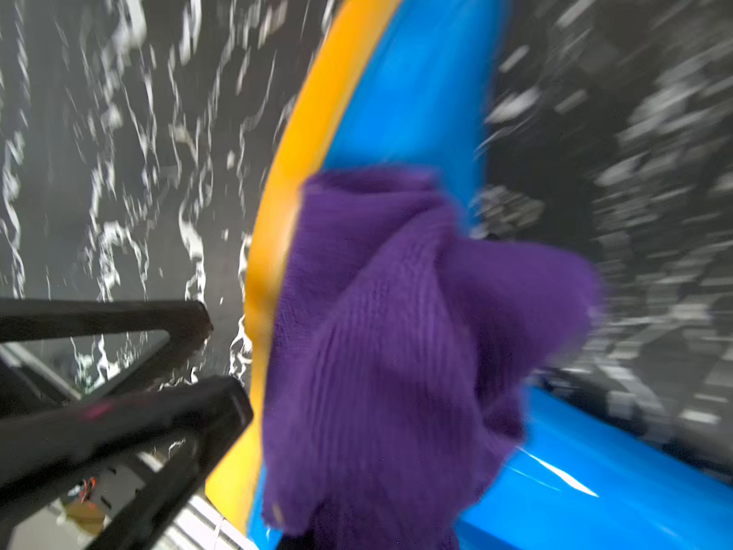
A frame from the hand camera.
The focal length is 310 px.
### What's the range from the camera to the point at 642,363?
0.130 m.

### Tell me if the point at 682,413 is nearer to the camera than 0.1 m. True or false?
False.

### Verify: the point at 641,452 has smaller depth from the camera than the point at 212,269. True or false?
True.

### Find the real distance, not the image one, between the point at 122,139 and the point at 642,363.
0.319 m.

